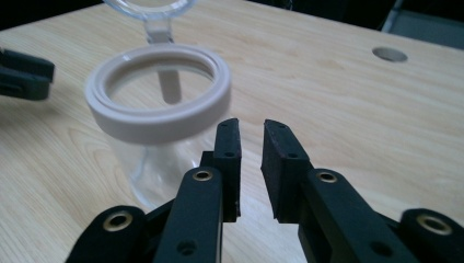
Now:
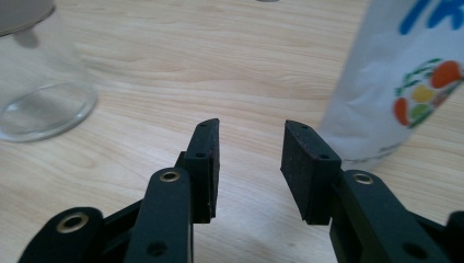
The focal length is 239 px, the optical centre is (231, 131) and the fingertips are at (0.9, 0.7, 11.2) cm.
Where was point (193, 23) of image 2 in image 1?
[313, 81]
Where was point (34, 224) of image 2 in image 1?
out of view
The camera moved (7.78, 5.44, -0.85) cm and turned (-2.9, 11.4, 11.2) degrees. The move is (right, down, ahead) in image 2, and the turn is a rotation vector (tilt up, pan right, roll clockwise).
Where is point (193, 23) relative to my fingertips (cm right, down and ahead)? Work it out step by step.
Same point in image 1: (313, 81)
Lens distortion: small
Without the rotation = (313, 81) rotated by (2.9, -11.4, -11.2) degrees = (252, 61)
Disparity in x = 252 - 193 = 59 px
Pixels from centre = 252 - 231 = 21 px
Depth = (focal length × move right - pixels from centre × move ahead) / disparity = (239 × 7.78 - 21 × (-0.85)) / 59 = (1859.42 - (-17.85)) / 59 = 1877.27 / 59 = 31.8 cm
Right of the camera ≈ -5.2 cm
Down from the camera ≈ -14.5 cm
From the fingertips = (right, down, depth) - fingertips = (-5.2, -14.5, 31.8) - (0.9, 0.7, 11.2) = (-6.1, -15.2, 20.6) cm
Between the fingers? no
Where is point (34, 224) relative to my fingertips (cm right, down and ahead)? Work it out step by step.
Same point in image 1: out of view, so can't triangulate
Depth by eye ≈ 13.1 cm
Right of the camera = (x - centre x) × depth / focal length = (34 - 231) × 13.1 / 239 = -10.8 cm
Down from the camera = (y - centre y) × depth / focal length = (224 - 131) × 13.1 / 239 = 5.1 cm
From the fingertips = (right, down, depth) - fingertips = (-10.8, 5.1, 13.1) - (0.9, 0.7, 11.2) = (-11.7, 4.4, 1.9) cm
Between the fingers? no
